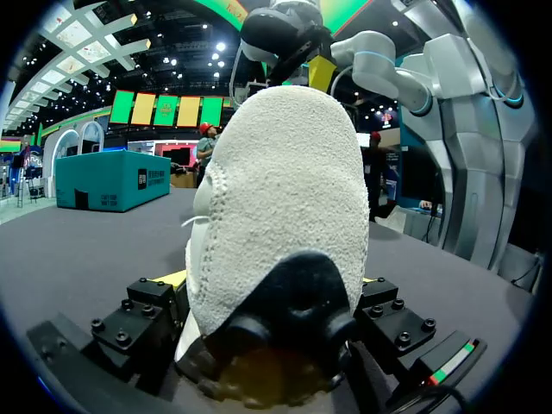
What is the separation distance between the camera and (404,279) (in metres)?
0.148

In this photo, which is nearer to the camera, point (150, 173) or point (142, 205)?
point (142, 205)

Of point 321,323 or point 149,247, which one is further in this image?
point 149,247

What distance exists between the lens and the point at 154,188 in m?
0.498

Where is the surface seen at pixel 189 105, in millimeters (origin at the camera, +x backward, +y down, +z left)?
(-4249, -2861, 2286)

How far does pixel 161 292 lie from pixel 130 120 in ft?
20.086

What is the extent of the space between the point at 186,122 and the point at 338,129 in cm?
539.2

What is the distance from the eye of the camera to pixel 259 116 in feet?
0.201

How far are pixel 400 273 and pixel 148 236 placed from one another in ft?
1.102

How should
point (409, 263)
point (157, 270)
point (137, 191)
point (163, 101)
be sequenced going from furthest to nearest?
point (163, 101) → point (137, 191) → point (409, 263) → point (157, 270)

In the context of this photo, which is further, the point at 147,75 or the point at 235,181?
the point at 147,75

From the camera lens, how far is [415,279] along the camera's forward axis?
146 mm

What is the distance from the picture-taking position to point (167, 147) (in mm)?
4349

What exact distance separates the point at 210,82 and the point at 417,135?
5.695 m

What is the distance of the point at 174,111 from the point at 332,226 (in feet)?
18.482

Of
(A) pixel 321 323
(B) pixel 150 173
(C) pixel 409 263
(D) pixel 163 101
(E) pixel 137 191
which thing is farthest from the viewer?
(D) pixel 163 101

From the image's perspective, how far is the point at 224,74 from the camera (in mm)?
4359

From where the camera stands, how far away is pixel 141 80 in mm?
3578

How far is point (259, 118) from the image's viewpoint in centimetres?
6.1

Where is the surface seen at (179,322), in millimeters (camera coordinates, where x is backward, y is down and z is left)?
(-70, 58, 45)

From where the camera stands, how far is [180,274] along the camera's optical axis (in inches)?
3.45

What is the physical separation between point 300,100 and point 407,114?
68.8 cm

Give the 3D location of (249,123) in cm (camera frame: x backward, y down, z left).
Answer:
(-6.1, -3.0, 0.7)
